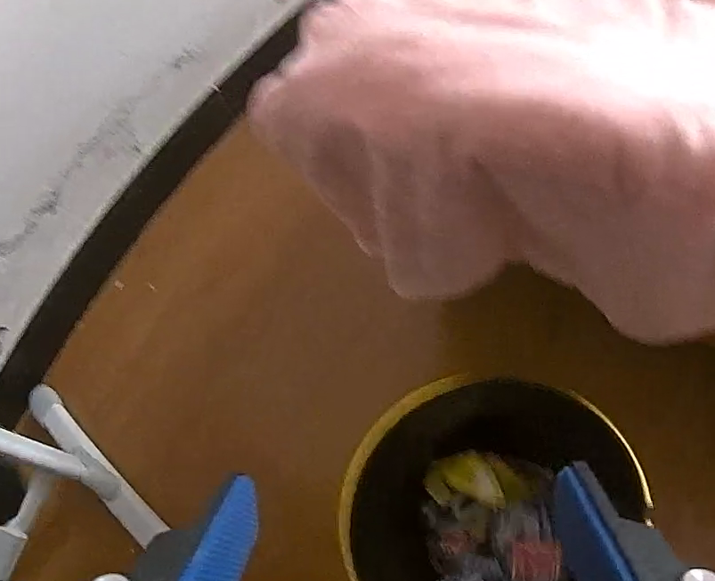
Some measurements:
> Find the depth of the spot at pixel (496, 213).
a. 367 millimeters
b. 634 millimeters
a
> What's nearer the camera in this picture, the spot at pixel (203, 331) or the spot at pixel (508, 40)?
a. the spot at pixel (508, 40)
b. the spot at pixel (203, 331)
a
> Is the spot at pixel (377, 458) nearer to the point the photo was taken from than the spot at pixel (435, 553)?
a. No
b. Yes
b
> What's the camera's distance to the spot at pixel (285, 426)?
a. 1463 millimeters
b. 731 millimeters
c. 1034 millimeters
b
> How far from the camera would you say the spot at pixel (367, 312) is?
a. 365 millimeters
b. 1649 millimeters
c. 775 millimeters
c
